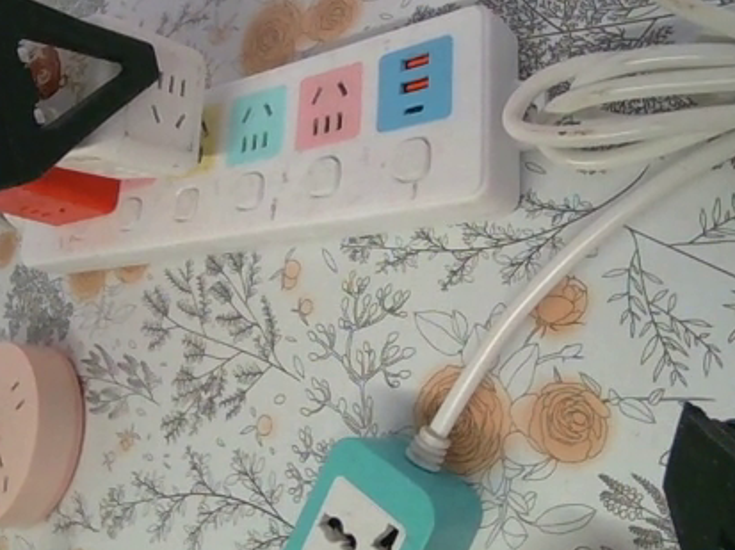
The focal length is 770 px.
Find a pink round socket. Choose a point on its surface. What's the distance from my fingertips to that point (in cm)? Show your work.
Where the fingertips would meet: pixel (333, 470), depth ≈ 9.5 cm
Pink round socket: pixel (13, 422), depth ≈ 40.9 cm
Ahead = object depth - fingertip depth = 40.9 - 9.5 = 31.4 cm
Right of the fingertips ≈ -16.6 cm
Down from the fingertips ≈ 8.6 cm
Straight-line distance = √(ahead² + right² + down²) = √(31.4² + (-16.6)² + 8.6²) = 36.5 cm
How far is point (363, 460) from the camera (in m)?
0.264
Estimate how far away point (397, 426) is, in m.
0.294
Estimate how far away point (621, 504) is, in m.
0.237
